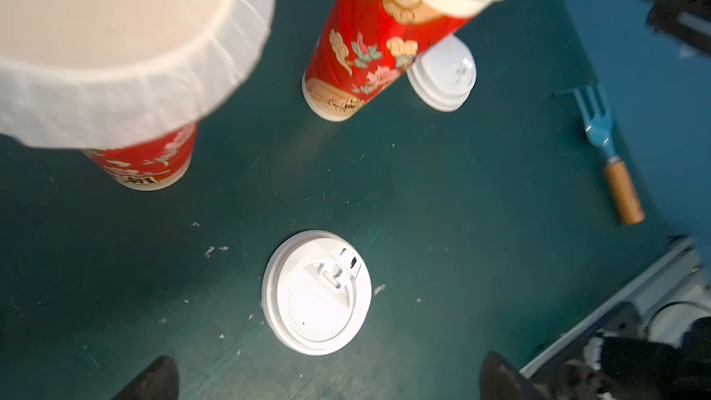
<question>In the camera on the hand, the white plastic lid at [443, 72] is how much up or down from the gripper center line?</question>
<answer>2.5 cm up.</answer>
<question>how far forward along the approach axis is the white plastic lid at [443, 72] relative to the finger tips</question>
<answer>About 29.8 cm.</answer>
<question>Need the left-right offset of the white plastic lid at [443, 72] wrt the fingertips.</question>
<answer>12.7 cm right.</answer>
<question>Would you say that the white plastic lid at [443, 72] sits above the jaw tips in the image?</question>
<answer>Yes.</answer>
